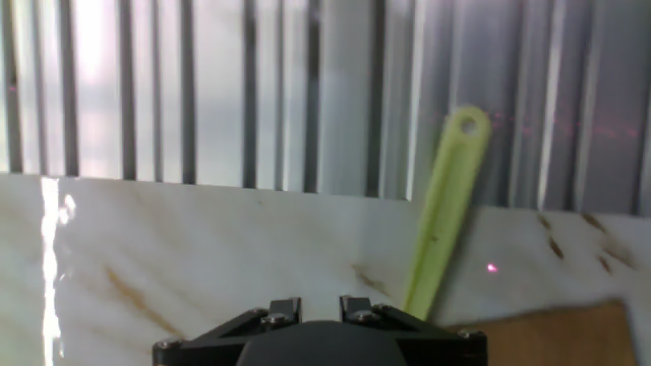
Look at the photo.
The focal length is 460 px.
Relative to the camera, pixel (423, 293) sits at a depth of 11.6 inches.
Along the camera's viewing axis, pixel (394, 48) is 10.9 inches out.
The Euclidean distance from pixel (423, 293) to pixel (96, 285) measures 8.6 inches.
